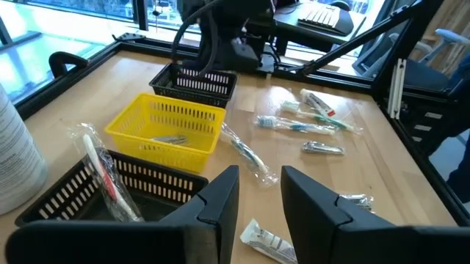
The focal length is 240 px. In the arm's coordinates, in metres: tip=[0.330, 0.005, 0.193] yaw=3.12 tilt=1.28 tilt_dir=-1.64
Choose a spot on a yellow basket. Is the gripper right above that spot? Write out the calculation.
Yellow basket: pixel (157, 116)
Where the gripper would land: below the image
Offset right in the image ≈ -0.126 m
Offset up in the image ≈ 0.279 m
Image right, in the arm's axes = (cos(yaw), sin(yaw)) = (cos(3.12), sin(3.12)) = (-1.000, 0.022)
Image up, in the arm's axes = (-sin(yaw), cos(yaw)) = (-0.022, -1.000)
Move = offset right · image right + offset up · image up = -0.126 · (-1.000, 0.022) + 0.279 · (-0.022, -1.000) = (0.120, -0.282) m
Target = tip + move = (0.330, 0.005) + (0.120, -0.282) = (0.450, -0.277) m
Distance to move = √(0.120² + (-0.282)²) = 0.306 m
Lined up (within 0.02 m)? 0.306 ≥ 0.02, so no
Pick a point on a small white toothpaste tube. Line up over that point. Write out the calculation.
Small white toothpaste tube: pixel (257, 237)
Where the gripper would land: below the image
Offset right in the image ≈ 0.042 m
Offset up in the image ≈ 0.073 m
Image right, in the arm's axes = (cos(yaw), sin(yaw)) = (cos(3.12), sin(3.12)) = (-1.000, 0.022)
Image up, in the arm's axes = (-sin(yaw), cos(yaw)) = (-0.022, -1.000)
Move = offset right · image right + offset up · image up = 0.042 · (-1.000, 0.022) + 0.073 · (-0.022, -1.000) = (-0.044, -0.072) m
Target = tip + move = (0.330, 0.005) + (-0.044, -0.072) = (0.286, -0.067) m
Distance to move = √((-0.044)² + (-0.072)²) = 0.084 m
Lined up already (within 0.02 m)? 0.084 ≥ 0.02, so no
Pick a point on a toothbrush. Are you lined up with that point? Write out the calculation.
Toothbrush: pixel (266, 121)
Where the gripper would land: below the image
Offset right in the image ≈ 0.077 m
Offset up in the image ≈ 0.319 m
Image right, in the arm's axes = (cos(yaw), sin(yaw)) = (cos(3.12), sin(3.12)) = (-1.000, 0.022)
Image up, in the arm's axes = (-sin(yaw), cos(yaw)) = (-0.022, -1.000)
Move = offset right · image right + offset up · image up = 0.077 · (-1.000, 0.022) + 0.319 · (-0.022, -1.000) = (-0.084, -0.317) m
Target = tip + move = (0.330, 0.005) + (-0.084, -0.317) = (0.246, -0.312) m
Distance to move = √((-0.084)² + (-0.317)²) = 0.328 m
Lined up (within 0.02 m)? 0.328 ≥ 0.02, so no
